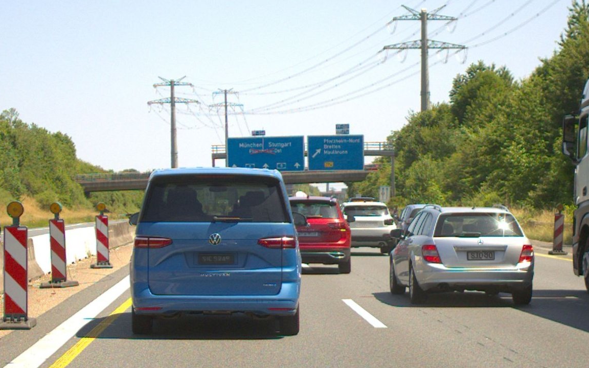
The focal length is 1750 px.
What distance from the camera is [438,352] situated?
17.4 m

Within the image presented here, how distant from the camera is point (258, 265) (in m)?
18.8

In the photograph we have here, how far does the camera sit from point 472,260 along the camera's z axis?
973 inches

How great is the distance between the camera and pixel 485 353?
1737cm

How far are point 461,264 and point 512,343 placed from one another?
241 inches

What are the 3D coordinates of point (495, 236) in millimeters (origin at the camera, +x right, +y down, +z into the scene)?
(2836, 740, 24775)

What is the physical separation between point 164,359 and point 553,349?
4064mm

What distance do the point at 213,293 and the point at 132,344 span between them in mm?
1023

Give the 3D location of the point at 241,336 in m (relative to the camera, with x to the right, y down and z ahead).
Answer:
(-0.59, 1.68, 19.37)

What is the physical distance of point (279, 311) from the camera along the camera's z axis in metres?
18.4

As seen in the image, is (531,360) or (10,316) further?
(10,316)

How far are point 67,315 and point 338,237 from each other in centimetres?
1417

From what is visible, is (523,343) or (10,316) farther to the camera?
(10,316)

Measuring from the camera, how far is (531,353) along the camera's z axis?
17248 millimetres

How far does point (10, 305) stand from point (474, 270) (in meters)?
6.66

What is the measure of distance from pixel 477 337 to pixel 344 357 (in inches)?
119

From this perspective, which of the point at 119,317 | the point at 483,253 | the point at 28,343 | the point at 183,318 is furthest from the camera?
the point at 483,253

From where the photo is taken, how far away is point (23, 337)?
748 inches

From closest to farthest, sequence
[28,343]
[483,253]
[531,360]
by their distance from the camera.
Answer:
1. [531,360]
2. [28,343]
3. [483,253]

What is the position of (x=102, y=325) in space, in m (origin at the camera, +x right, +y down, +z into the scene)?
(-2.28, 1.67, 20.76)

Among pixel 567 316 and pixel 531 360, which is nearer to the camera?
pixel 531 360

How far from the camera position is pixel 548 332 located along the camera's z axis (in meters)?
20.1

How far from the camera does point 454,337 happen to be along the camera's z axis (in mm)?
19691
